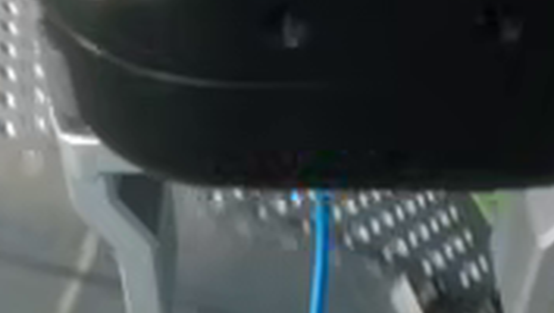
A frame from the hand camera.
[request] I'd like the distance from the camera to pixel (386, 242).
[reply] 402 millimeters
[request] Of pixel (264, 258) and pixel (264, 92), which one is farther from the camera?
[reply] pixel (264, 258)
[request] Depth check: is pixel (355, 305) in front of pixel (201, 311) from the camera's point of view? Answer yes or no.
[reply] no
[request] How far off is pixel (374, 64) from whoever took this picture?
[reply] 86 millimeters
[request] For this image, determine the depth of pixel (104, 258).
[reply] 293 millimeters
